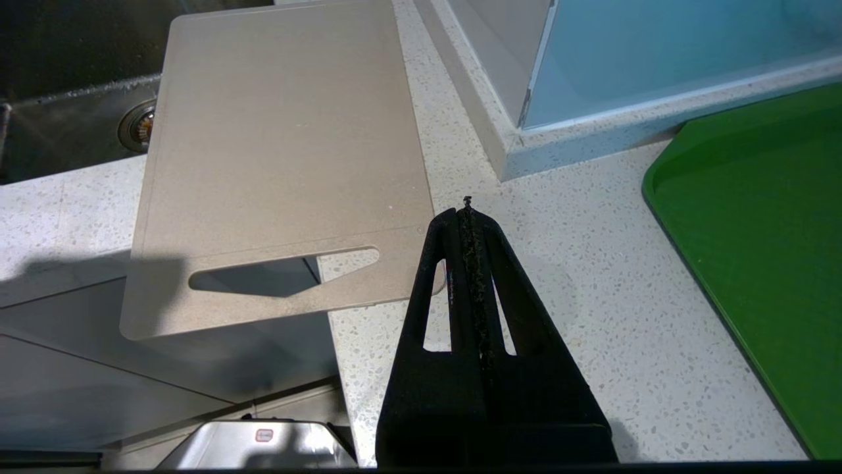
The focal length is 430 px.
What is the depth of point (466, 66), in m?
0.358
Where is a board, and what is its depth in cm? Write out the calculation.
Location: (283, 157)
Edge pixels: (143, 180), (421, 144)
Span in the image = √((421 - 143)² + (180 - 144)²) = 280 px
Physical span ≈ 24.9 cm
Depth = focal length · physical span / span in the image = 430 · 24.9 / 280 = 38.2 cm
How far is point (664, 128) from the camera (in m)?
0.363
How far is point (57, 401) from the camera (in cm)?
62.9
